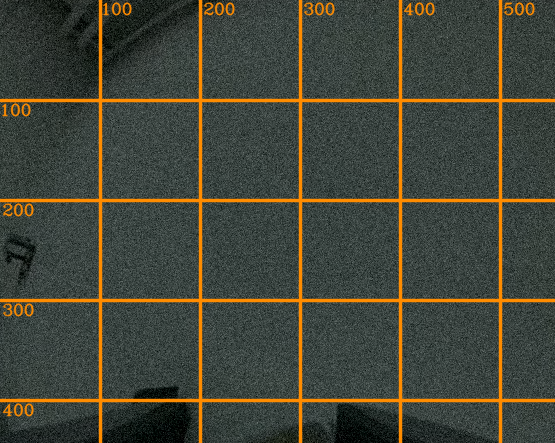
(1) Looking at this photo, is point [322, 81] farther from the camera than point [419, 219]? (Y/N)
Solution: Y
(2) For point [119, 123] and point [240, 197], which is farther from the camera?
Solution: point [119, 123]
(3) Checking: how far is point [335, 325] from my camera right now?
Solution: 181 mm
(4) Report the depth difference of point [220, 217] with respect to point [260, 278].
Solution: 61 mm
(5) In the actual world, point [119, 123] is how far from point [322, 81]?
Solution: 608 mm
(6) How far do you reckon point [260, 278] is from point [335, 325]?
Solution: 85 mm
